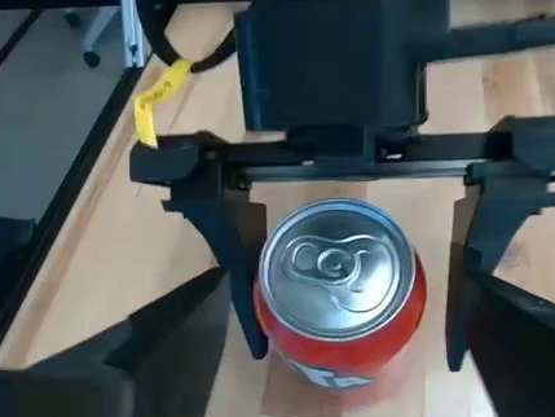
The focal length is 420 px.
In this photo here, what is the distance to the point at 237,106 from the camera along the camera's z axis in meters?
0.378

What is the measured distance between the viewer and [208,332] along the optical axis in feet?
0.290

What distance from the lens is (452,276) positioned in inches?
6.66

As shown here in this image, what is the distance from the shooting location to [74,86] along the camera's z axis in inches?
70.81

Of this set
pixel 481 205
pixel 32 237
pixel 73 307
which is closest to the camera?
pixel 481 205

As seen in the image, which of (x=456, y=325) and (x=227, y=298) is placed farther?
(x=456, y=325)

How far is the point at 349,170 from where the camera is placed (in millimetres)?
169

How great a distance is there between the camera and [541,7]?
0.381m

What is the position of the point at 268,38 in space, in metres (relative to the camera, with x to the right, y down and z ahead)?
(-0.002, -0.047, 0.116)

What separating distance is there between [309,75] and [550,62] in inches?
12.88

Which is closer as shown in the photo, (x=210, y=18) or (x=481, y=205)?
(x=481, y=205)

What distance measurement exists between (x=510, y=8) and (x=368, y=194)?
25.4cm

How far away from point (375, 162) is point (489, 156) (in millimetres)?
43

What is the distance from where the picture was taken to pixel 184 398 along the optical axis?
0.252 ft

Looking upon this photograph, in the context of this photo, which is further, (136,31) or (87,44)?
(87,44)

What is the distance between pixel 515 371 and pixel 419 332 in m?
0.175

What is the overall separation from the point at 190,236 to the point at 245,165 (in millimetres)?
146

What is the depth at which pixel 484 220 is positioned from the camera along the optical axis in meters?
0.145

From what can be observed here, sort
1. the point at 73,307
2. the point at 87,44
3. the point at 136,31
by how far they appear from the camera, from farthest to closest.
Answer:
1. the point at 87,44
2. the point at 136,31
3. the point at 73,307

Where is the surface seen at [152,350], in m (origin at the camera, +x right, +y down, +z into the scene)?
(-0.019, 0.022, 0.065)

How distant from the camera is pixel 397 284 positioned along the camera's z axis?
14.2 centimetres

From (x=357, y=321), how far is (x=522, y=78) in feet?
0.995

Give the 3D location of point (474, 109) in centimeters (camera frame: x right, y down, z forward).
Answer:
(15.8, -8.0, 32.8)
